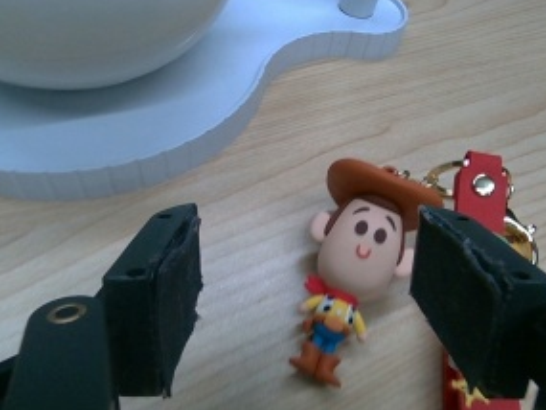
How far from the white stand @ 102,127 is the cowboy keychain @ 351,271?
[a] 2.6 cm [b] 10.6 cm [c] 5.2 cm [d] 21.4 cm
b

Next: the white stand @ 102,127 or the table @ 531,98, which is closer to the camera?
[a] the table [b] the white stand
b

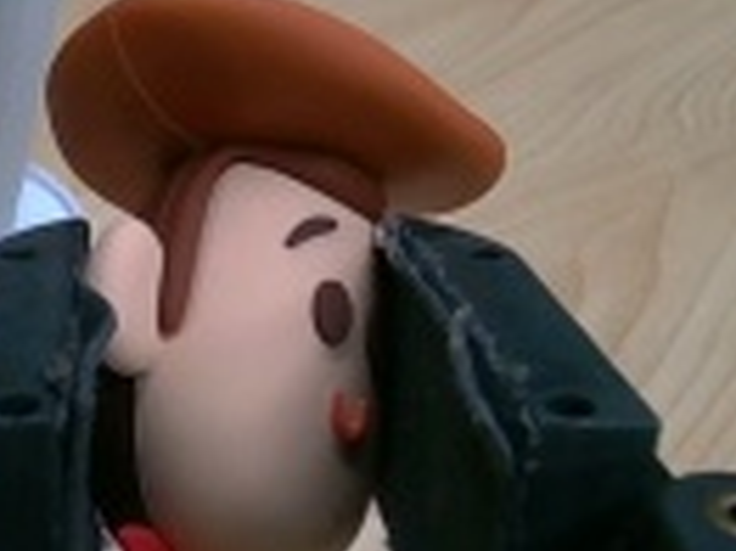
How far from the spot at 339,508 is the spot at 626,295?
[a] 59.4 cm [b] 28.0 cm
b

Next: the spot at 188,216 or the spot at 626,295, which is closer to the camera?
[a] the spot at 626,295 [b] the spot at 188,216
b

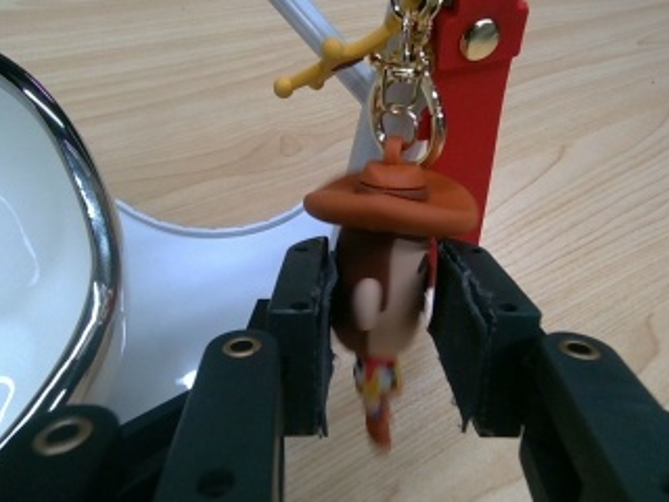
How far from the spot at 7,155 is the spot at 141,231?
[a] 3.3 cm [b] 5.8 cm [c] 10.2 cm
b

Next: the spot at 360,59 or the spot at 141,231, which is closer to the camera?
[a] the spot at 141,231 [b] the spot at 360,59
b

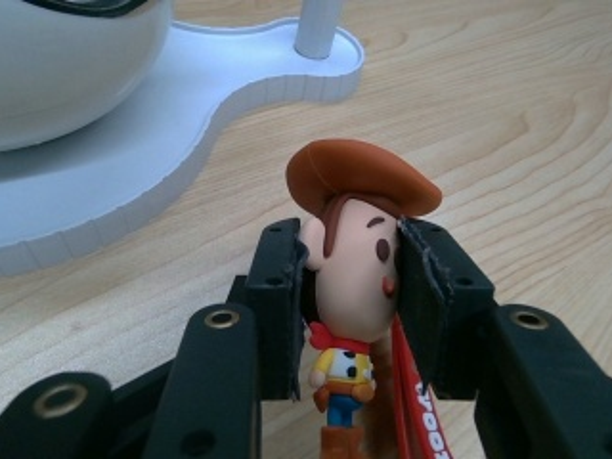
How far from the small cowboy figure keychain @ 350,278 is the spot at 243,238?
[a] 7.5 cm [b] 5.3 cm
a

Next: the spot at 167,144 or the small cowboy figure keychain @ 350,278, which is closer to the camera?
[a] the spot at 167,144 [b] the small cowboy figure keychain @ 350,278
b

